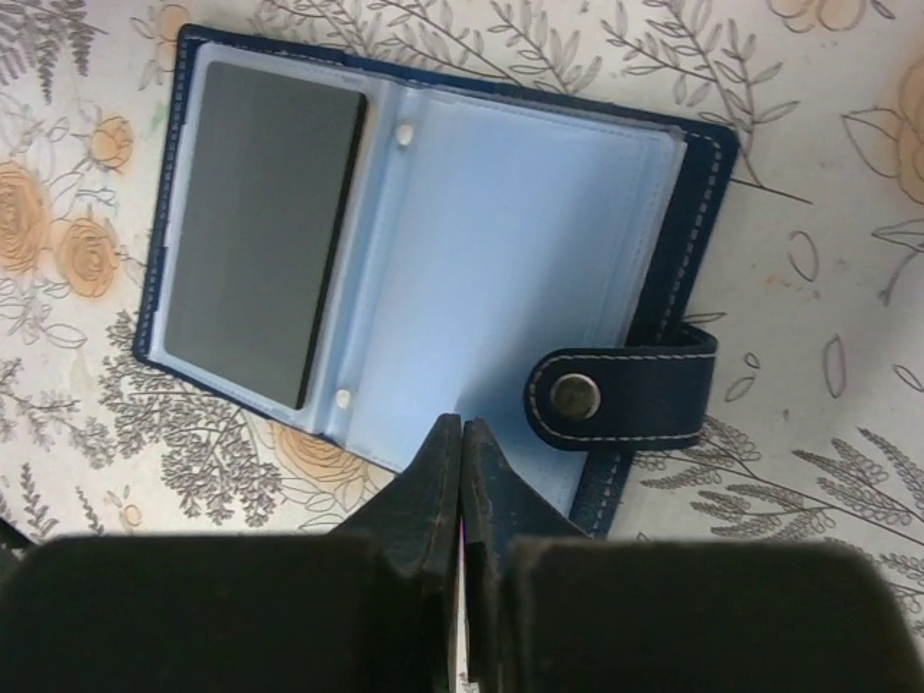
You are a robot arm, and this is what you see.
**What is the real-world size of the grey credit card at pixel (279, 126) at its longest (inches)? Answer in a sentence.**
Tip to tip, the grey credit card at pixel (279, 126) measures about 3.4 in.

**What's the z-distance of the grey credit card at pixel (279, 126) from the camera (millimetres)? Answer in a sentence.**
From where the picture was taken, the grey credit card at pixel (279, 126) is about 166 mm away.

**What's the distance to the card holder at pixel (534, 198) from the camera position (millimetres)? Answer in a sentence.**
Relative to the camera, the card holder at pixel (534, 198) sits at a depth of 145 mm.

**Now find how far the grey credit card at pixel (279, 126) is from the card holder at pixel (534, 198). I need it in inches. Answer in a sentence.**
The direct distance between the card holder at pixel (534, 198) and the grey credit card at pixel (279, 126) works out to 2.9 in.

